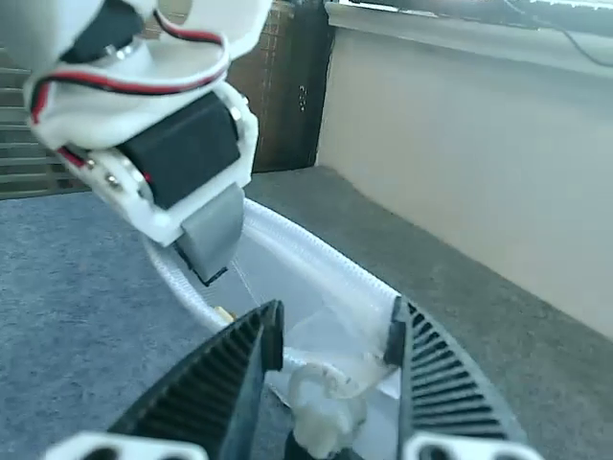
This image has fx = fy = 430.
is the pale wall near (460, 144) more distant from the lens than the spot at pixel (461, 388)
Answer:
Yes
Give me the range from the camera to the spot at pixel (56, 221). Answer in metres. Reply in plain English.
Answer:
The range from the camera to the spot at pixel (56, 221) is 0.505 metres.
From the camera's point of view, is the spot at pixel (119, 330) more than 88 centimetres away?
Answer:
No
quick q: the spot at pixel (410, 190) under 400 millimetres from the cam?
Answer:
No
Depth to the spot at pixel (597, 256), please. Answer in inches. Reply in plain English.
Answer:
The camera is separated from the spot at pixel (597, 256) by 18.6 inches.
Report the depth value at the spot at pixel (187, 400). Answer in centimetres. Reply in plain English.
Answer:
From the lens, the spot at pixel (187, 400) is about 8.9 centimetres away.
